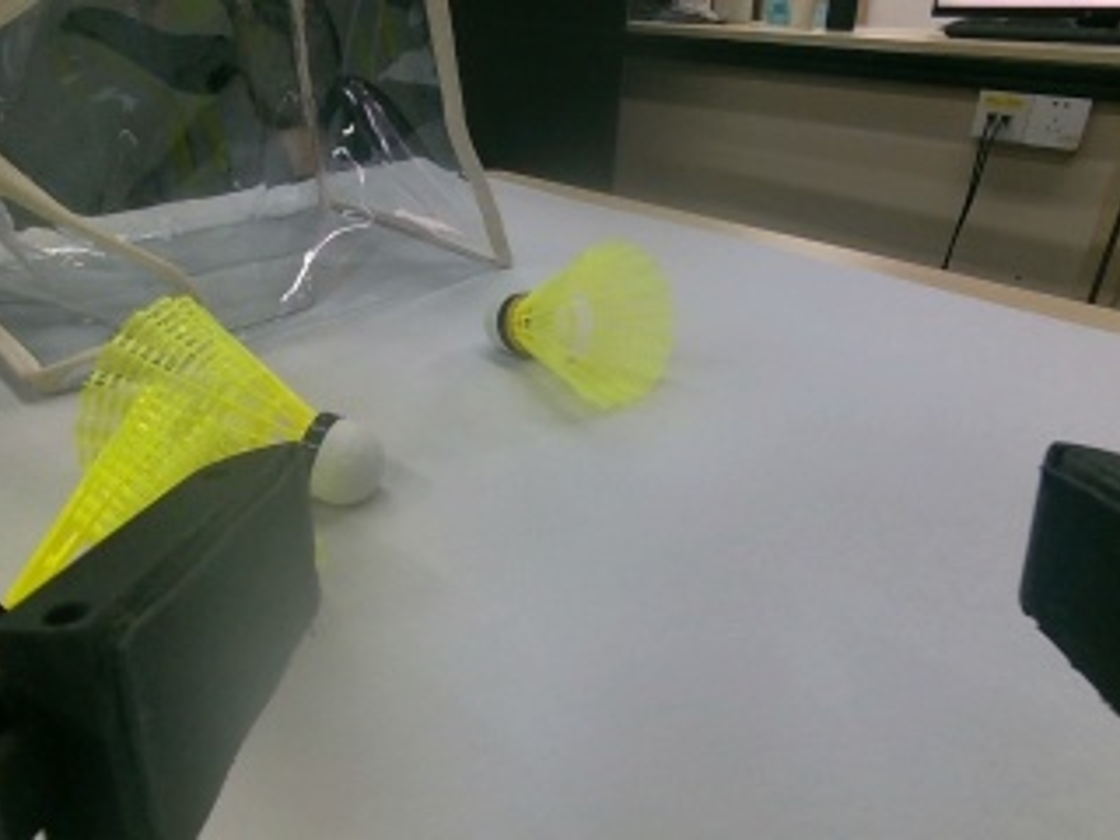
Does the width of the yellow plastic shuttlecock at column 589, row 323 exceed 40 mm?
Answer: yes
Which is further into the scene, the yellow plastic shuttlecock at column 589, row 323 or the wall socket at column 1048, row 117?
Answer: the wall socket
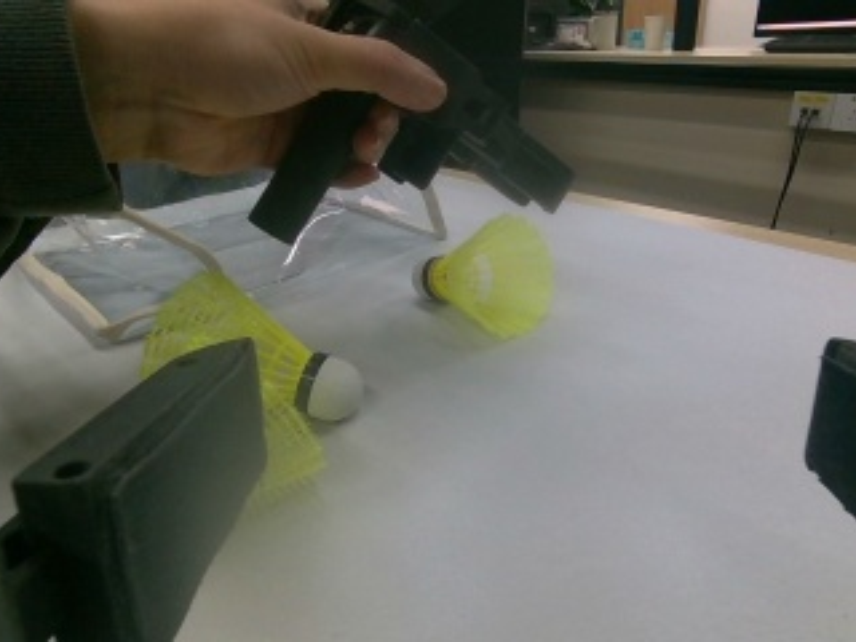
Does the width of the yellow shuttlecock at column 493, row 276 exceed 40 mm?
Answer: yes
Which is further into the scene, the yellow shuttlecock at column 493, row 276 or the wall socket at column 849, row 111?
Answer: the wall socket
